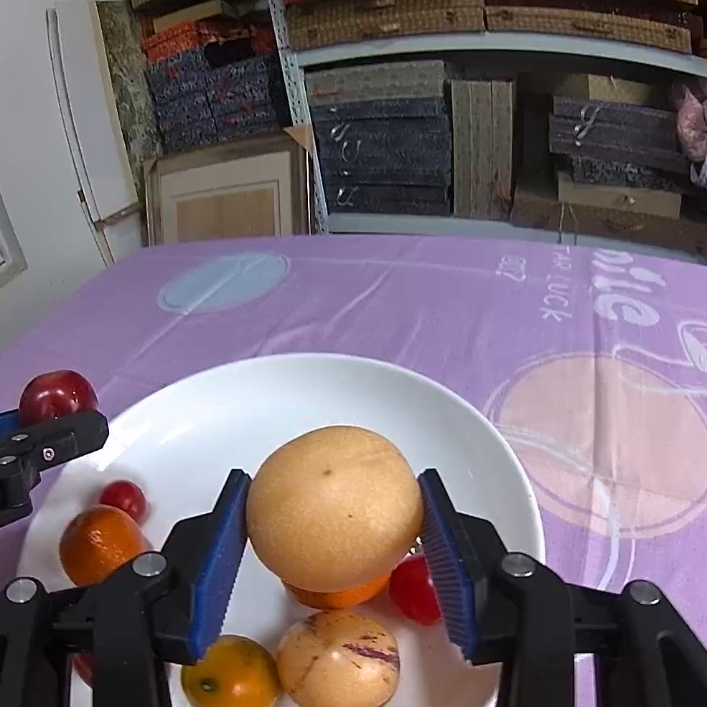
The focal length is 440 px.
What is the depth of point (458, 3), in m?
0.753
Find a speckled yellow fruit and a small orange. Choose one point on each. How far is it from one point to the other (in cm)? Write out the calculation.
Speckled yellow fruit: at (332, 503), depth ≈ 10.2 cm
Small orange: at (232, 688), depth ≈ 12.1 cm
Gap in the image plane ≈ 8.5 cm
Depth gap = 12.1 - 10.2 = 1.9 cm
Distance = sqrt(gap in the image plane^2 + depth gap^2) = sqrt(8.5^2 + 1.9^2) = 8.7 cm
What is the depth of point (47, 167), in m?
1.082
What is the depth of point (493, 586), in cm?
7.4
